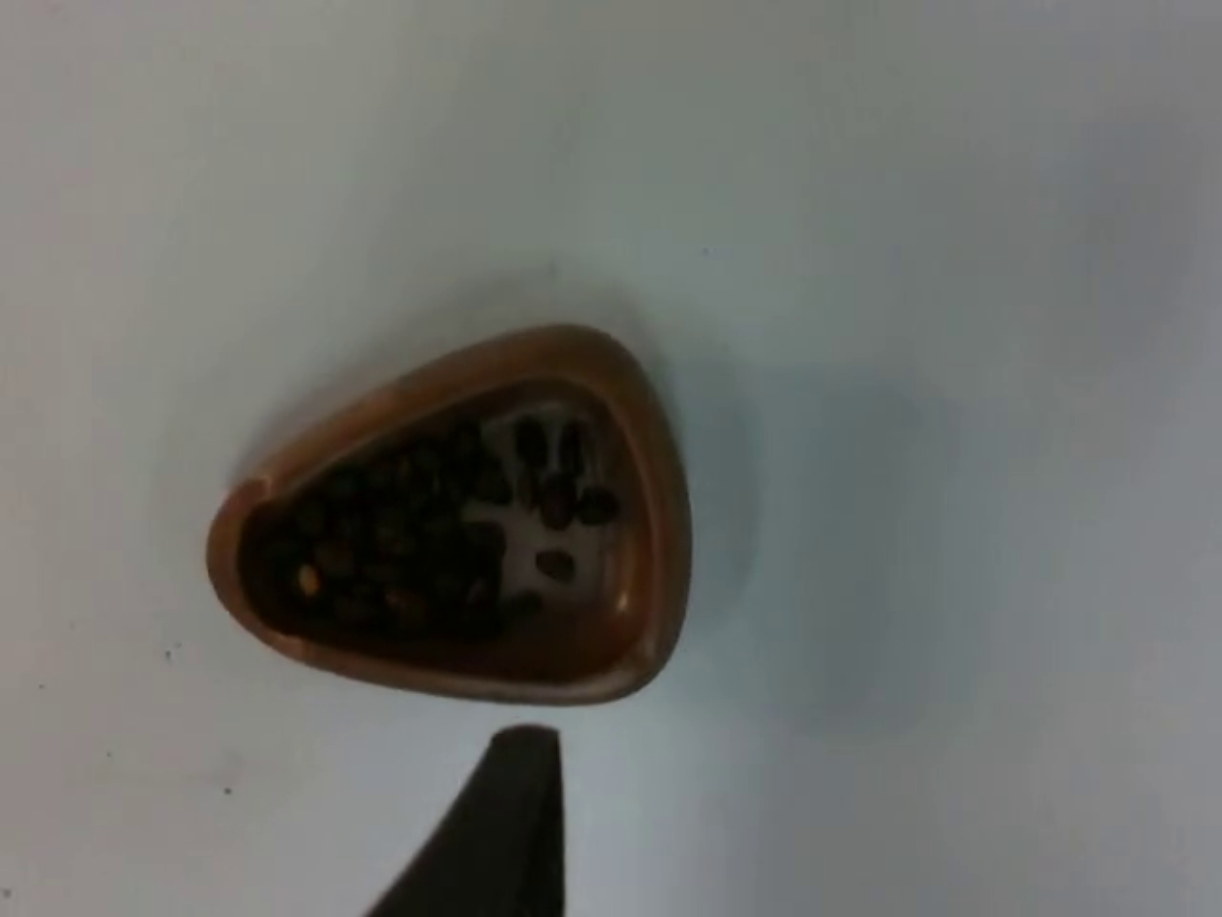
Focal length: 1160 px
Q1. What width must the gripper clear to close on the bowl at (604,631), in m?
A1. 0.094 m

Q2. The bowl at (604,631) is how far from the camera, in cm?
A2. 24.3 cm

